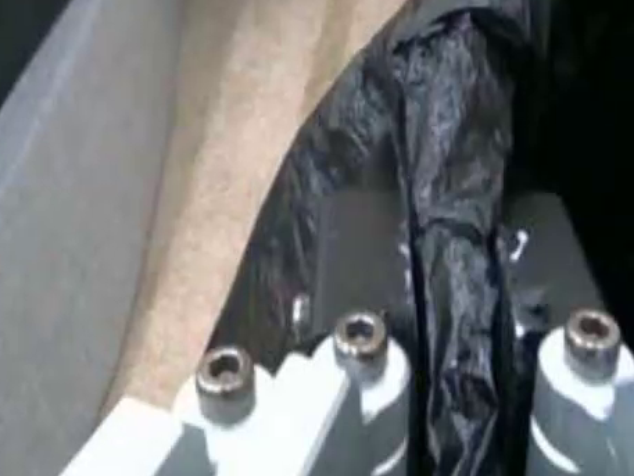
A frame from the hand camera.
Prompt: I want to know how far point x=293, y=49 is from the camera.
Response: 33.5in

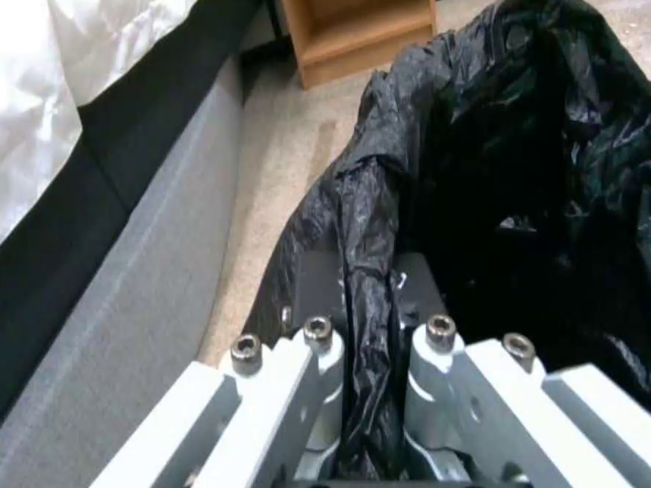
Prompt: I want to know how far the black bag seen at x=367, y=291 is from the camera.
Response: 4.4in

